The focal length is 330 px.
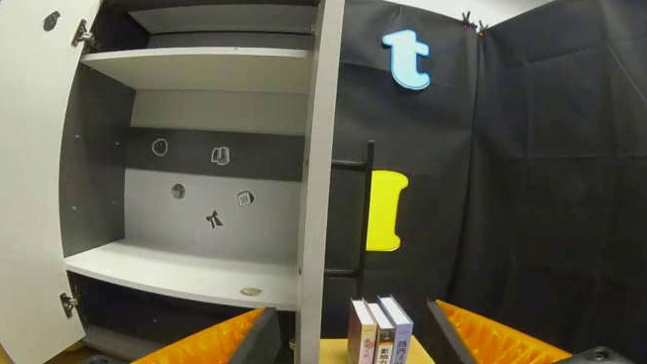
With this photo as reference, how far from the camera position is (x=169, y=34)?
2.327 feet

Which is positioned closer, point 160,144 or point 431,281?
point 160,144

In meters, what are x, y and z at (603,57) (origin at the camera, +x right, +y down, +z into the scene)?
(0.812, -0.402, 0.584)

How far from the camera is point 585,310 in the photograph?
570mm

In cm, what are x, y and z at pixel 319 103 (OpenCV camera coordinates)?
(-0.3, -6.2, 21.5)

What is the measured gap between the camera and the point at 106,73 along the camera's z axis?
549 millimetres

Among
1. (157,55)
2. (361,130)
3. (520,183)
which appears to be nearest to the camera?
(157,55)

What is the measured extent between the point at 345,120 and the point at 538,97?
2.231ft

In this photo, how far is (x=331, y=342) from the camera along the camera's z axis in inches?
33.82

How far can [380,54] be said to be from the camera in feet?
3.610

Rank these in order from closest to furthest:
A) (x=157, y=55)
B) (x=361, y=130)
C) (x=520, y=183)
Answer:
1. (x=157, y=55)
2. (x=520, y=183)
3. (x=361, y=130)

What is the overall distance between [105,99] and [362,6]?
3.399ft

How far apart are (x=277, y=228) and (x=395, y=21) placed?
3.351 ft

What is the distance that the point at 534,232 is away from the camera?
810 millimetres

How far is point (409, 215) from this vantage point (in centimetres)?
112.9

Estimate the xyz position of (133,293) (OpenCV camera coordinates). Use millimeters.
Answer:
(-552, 367, 749)

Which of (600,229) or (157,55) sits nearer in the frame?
(157,55)

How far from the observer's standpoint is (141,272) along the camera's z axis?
0.520 m

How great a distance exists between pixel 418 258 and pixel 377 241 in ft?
0.612

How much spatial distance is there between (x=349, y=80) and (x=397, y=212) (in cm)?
56.8

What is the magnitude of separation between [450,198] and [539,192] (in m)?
0.371

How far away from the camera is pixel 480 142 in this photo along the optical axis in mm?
1099

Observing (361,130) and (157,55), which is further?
(361,130)
